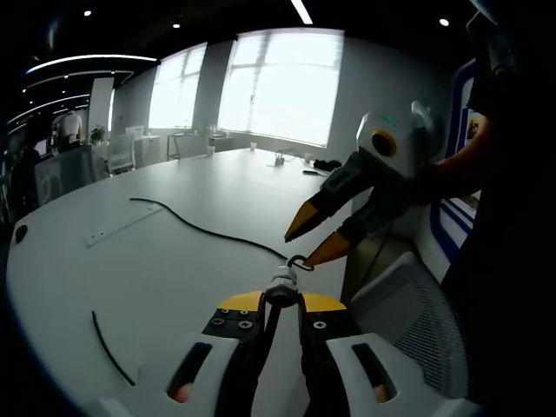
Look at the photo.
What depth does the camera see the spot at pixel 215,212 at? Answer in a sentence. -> The distance between the camera and the spot at pixel 215,212 comes out to 0.6 m.
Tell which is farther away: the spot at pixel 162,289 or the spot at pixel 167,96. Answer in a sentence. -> Given the spot at pixel 162,289 and the spot at pixel 167,96, the farther one from the lens is the spot at pixel 167,96.
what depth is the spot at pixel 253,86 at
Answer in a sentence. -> Looking through the camera, the spot at pixel 253,86 is about 2.4 m away.
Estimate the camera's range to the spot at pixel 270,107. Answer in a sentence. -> Seen from the camera, the spot at pixel 270,107 lies at a depth of 2.5 m.
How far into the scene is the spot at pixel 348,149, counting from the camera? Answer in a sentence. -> The spot at pixel 348,149 has a depth from the camera of 2.2 m.
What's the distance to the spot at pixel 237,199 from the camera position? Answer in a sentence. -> From the viewpoint of this photo, the spot at pixel 237,199 is 0.7 m away.
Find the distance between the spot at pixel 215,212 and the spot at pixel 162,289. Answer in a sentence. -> The spot at pixel 215,212 and the spot at pixel 162,289 sit about 0.3 m from each other.
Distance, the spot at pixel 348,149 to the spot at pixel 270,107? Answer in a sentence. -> The spot at pixel 348,149 and the spot at pixel 270,107 sit about 1.3 m from each other.
